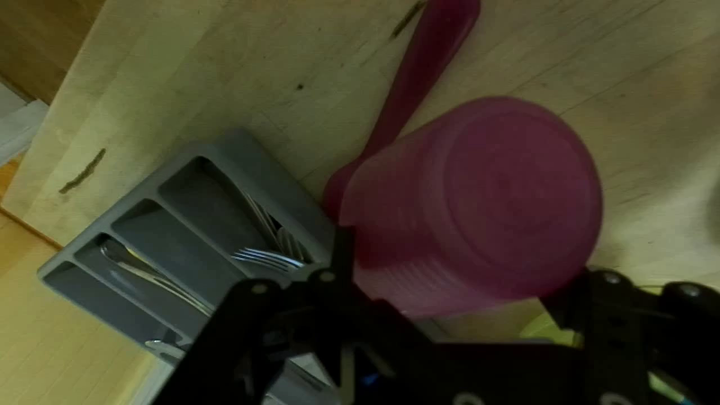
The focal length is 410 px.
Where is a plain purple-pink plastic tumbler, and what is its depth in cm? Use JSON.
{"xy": [471, 208], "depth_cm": 11.6}
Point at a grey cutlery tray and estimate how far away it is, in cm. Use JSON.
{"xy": [183, 221], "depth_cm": 24.3}
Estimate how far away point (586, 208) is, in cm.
12.5
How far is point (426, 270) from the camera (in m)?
0.125
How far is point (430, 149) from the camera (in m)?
0.121
